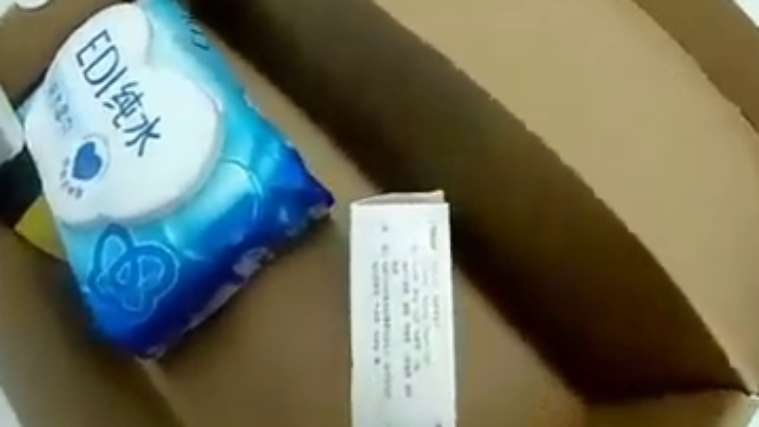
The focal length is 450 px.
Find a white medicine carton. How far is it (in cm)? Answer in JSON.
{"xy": [400, 360], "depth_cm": 11.6}
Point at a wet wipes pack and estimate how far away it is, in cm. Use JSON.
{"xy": [157, 170], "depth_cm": 13.0}
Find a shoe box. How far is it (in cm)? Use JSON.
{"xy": [527, 130], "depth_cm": 10.2}
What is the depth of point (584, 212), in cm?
10.5
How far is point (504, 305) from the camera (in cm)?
17.9
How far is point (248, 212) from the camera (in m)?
0.141
